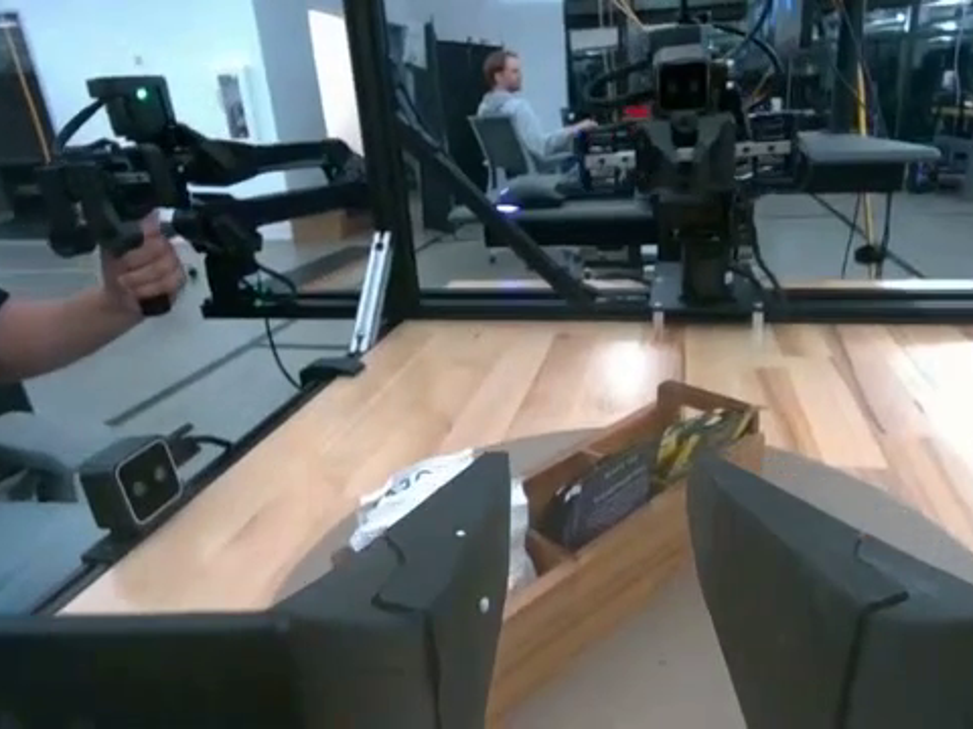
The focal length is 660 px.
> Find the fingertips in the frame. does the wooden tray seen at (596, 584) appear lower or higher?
lower
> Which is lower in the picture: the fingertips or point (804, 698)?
point (804, 698)
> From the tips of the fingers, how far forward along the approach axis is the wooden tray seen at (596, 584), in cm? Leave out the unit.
15.4
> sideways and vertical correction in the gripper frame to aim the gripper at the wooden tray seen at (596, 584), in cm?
right by 1.4, down by 14.5
